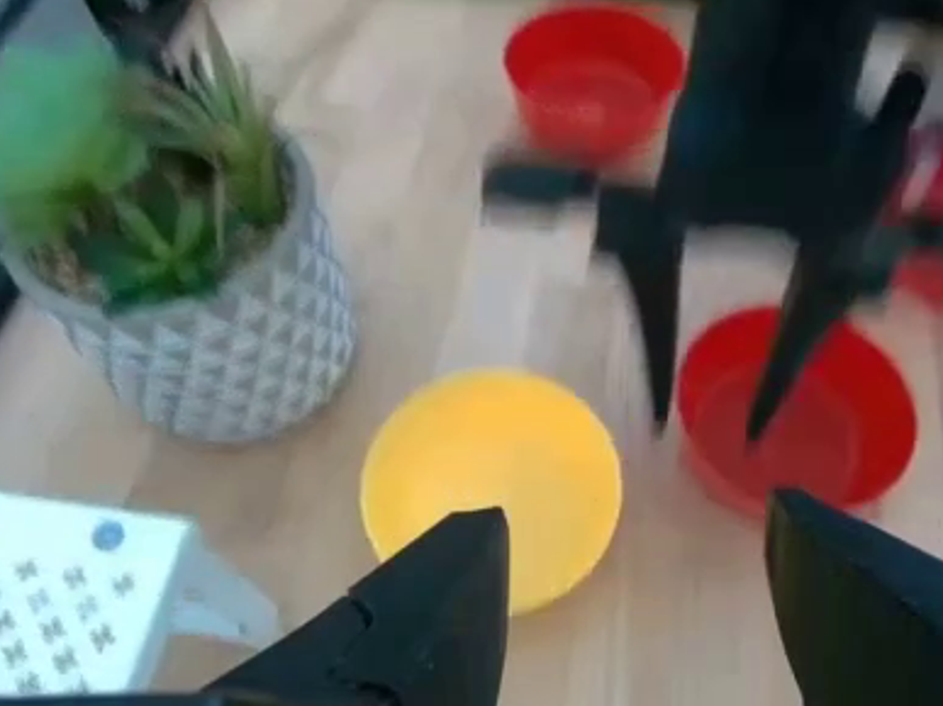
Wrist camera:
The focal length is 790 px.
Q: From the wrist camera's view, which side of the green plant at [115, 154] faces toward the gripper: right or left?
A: Right
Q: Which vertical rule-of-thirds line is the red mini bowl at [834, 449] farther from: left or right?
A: Left
